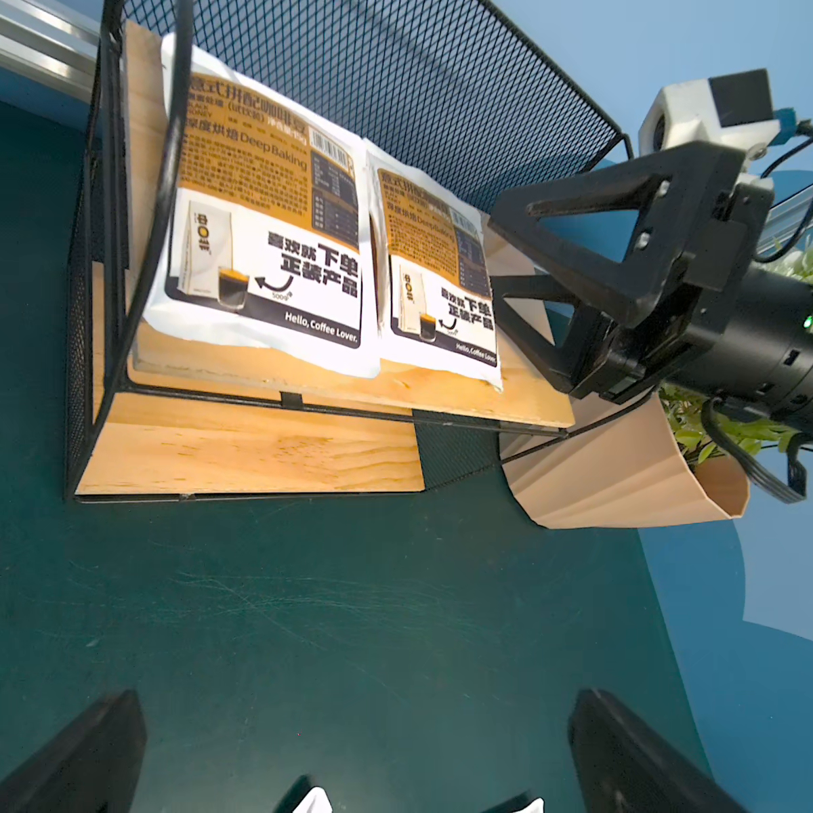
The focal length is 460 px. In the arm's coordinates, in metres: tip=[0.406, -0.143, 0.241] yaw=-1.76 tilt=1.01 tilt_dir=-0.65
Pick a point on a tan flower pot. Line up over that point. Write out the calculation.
Tan flower pot: pixel (612, 478)
Spot straight below the gripper: (137, 644)
Error right in the image ≈ 0.352 m
Error up in the image ≈ 0.122 m
Image right, in the arm's axes = (cos(yaw), sin(yaw)) = (cos(-1.76), sin(-1.76)) = (-0.188, -0.982)
Image up, in the arm's axes = (-sin(yaw), cos(yaw)) = (0.982, -0.188)
Move = error right · image right + error up · image up = 0.352 · (-0.188, -0.982) + 0.122 · (0.982, -0.188) = (0.054, -0.369) m
Target = tip + move = (0.406, -0.143) + (0.054, -0.369) = (0.460, -0.512) m
Distance to move = √(0.054² + (-0.369)²) = 0.373 m
Lined up to begin with (within 0.02 m)? 0.373 ≥ 0.02, so no
